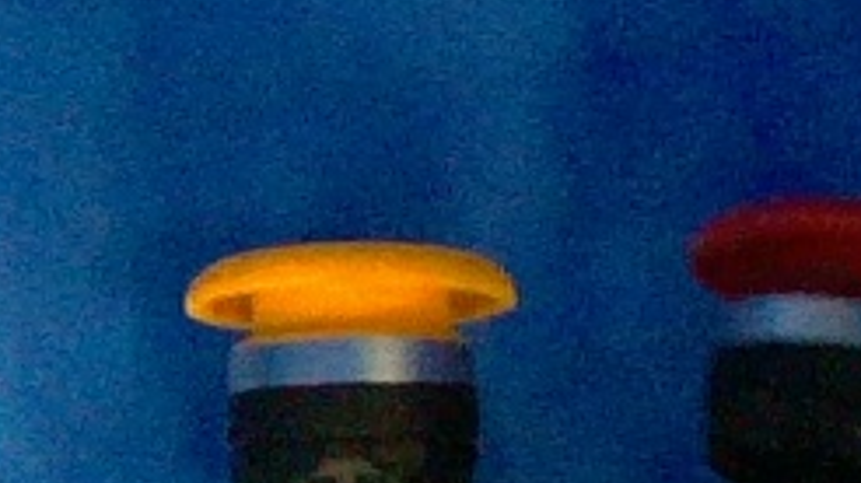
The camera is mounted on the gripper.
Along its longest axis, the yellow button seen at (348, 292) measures 39 millimetres.
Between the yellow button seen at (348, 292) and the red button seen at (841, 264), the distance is 61 millimetres.
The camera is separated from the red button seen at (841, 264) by 174 millimetres.
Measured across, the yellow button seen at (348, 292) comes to 11 millimetres.
